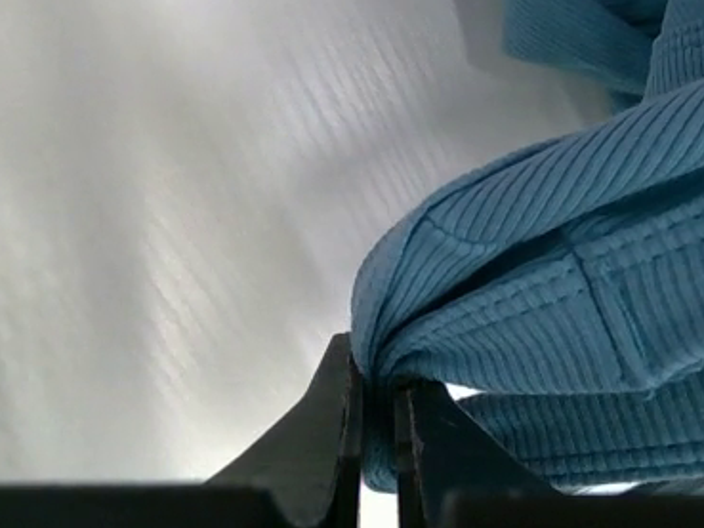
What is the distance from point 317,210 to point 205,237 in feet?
0.111

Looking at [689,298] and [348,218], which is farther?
[348,218]

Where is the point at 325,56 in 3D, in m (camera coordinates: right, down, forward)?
(-0.008, -0.060, 0.217)

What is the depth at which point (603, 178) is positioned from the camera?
0.098m

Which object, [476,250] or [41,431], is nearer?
[476,250]

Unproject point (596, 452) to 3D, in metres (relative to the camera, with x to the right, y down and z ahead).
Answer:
(0.039, 0.030, 0.116)

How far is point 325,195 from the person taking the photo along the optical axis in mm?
223

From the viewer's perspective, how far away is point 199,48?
0.699 feet

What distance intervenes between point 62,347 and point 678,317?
0.178 metres

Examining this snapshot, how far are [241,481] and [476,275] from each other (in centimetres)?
5.1

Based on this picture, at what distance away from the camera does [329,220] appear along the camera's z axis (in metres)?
0.224

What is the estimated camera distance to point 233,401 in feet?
0.752

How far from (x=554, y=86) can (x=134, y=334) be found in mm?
147

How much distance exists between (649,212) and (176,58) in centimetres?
15.3

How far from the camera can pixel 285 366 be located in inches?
9.04

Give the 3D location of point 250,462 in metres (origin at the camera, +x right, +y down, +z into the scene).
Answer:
(-0.012, 0.024, 0.089)

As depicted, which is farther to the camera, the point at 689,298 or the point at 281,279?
the point at 281,279

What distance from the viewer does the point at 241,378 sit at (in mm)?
228

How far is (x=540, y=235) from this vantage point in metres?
0.109

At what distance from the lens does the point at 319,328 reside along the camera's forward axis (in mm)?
229

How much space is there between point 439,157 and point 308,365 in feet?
0.247
